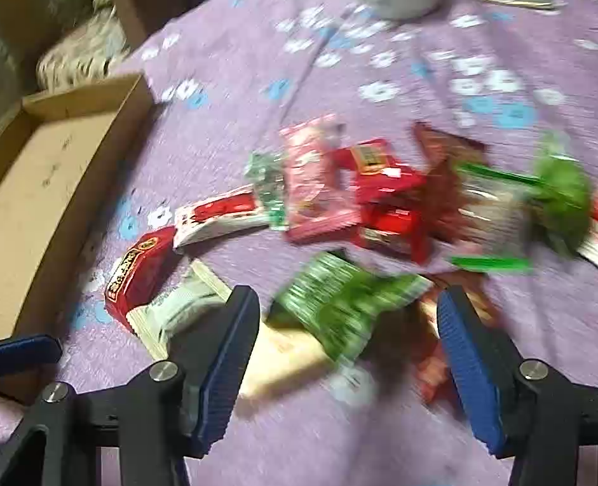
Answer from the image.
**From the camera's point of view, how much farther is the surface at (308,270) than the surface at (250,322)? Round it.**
The front-to-back separation from the surface at (250,322) back to the surface at (308,270) is 5 cm.

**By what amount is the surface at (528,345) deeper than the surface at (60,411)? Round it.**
The extra depth of the surface at (528,345) over the surface at (60,411) is 8 cm.

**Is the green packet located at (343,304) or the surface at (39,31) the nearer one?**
The green packet located at (343,304) and the surface at (39,31) differ in depth, and the closer of them is the green packet located at (343,304).

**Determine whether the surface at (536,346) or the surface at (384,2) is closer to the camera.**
Comparing how far the surface at (536,346) and the surface at (384,2) are from the camera, the nearer is the surface at (536,346).

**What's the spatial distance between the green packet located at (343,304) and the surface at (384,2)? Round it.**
distance from the green packet located at (343,304) to the surface at (384,2) is roughly 30 cm

